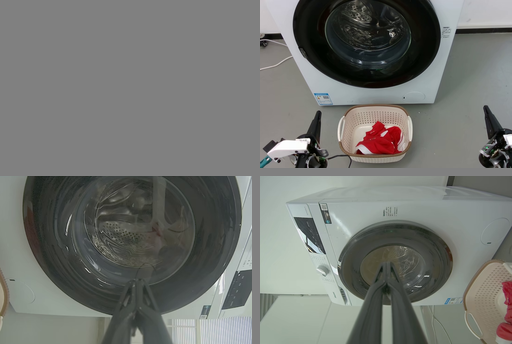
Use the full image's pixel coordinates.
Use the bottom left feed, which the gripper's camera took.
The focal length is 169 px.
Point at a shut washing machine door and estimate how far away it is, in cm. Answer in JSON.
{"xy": [51, 224], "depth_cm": 39.4}
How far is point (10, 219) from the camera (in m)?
0.420
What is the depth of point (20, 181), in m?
0.371
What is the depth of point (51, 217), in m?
0.386
